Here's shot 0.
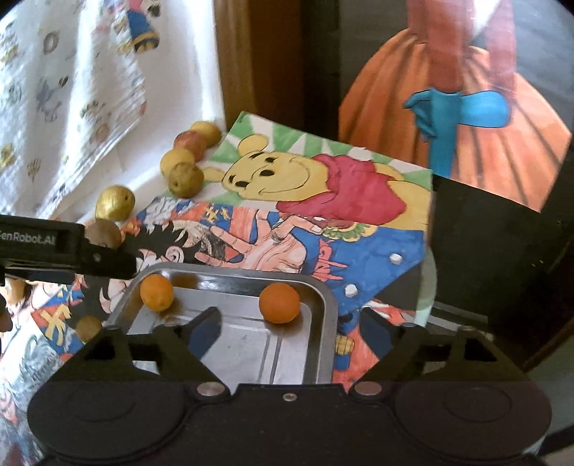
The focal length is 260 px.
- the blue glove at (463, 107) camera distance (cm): 43.7
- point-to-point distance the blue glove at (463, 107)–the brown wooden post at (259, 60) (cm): 44.0
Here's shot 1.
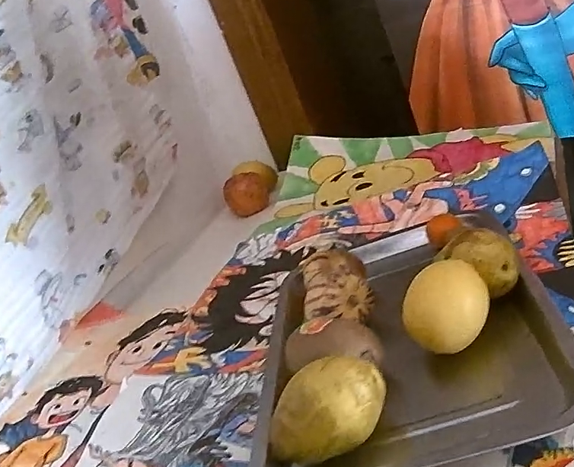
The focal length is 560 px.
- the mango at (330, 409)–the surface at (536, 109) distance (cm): 80.1
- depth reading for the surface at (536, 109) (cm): 90.2
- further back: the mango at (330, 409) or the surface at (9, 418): surface at (9, 418)
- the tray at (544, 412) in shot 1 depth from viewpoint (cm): 26.7
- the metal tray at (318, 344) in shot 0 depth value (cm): 18.5
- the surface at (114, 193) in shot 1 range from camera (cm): 64.2
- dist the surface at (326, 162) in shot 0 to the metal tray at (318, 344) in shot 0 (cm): 31.1
